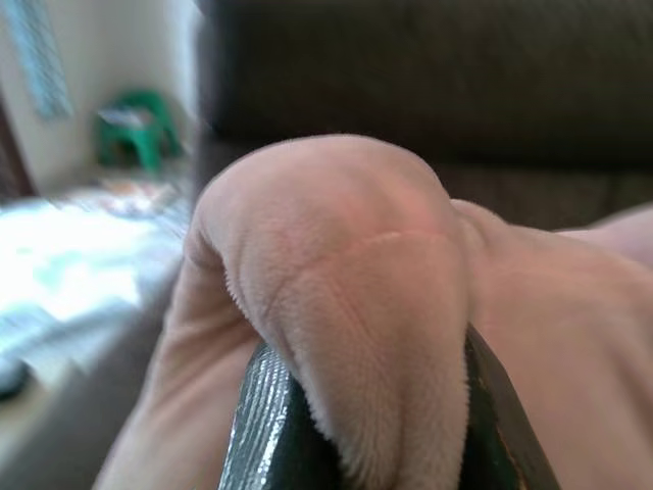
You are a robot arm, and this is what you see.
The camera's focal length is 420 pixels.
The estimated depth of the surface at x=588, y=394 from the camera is 9.5 cm.
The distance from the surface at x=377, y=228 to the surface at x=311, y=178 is 1.4 cm.
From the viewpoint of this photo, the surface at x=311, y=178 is 6.6 cm away.
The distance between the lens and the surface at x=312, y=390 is 5.8 cm.
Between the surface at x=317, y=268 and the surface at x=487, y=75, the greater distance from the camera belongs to the surface at x=487, y=75.
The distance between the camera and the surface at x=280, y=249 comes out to 6.0 cm.
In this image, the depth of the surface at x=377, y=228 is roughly 6.1 cm.
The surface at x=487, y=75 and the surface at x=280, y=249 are 53.2 cm apart.
